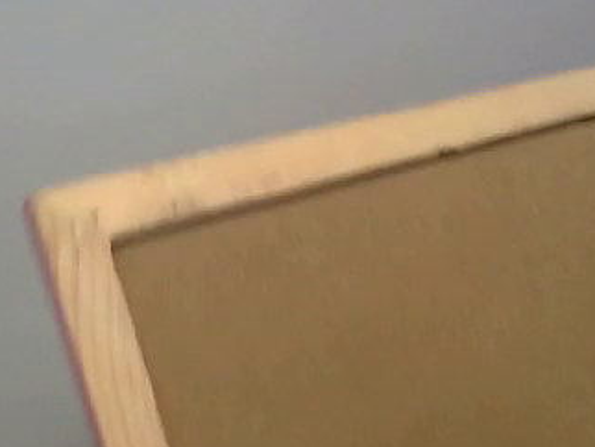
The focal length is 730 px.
Question: Which is more close to camera, the spot at (187,353) or the spot at (48,324)?
Answer: spot at (187,353)

Question: Which is more close to camera, the spot at (523,266) or the spot at (335,274)?
Answer: spot at (335,274)

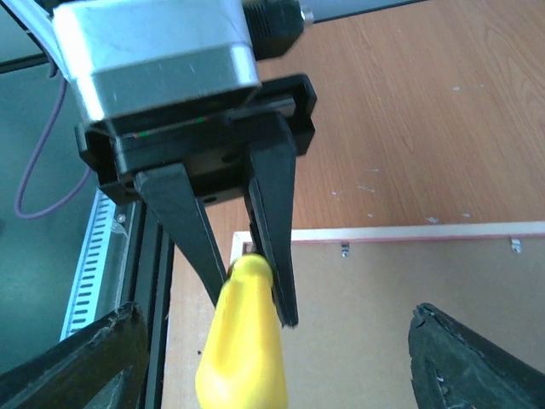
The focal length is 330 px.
Question: Which is more close to camera, the spot at (404,156) or the spot at (527,13)?
Answer: spot at (404,156)

Question: Which is more close to camera, the spot at (157,270) or the spot at (201,216)?
Answer: spot at (201,216)

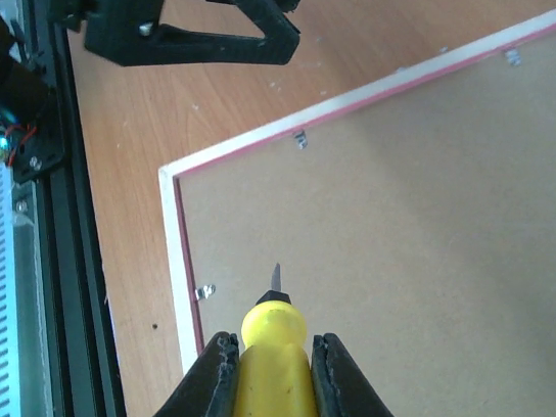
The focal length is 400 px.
Question: Which is more close to camera, the spot at (416,284) or the spot at (39,125)?
Answer: spot at (416,284)

Question: Which is more close to camera, the spot at (506,318) or the spot at (244,276)?
Answer: spot at (506,318)

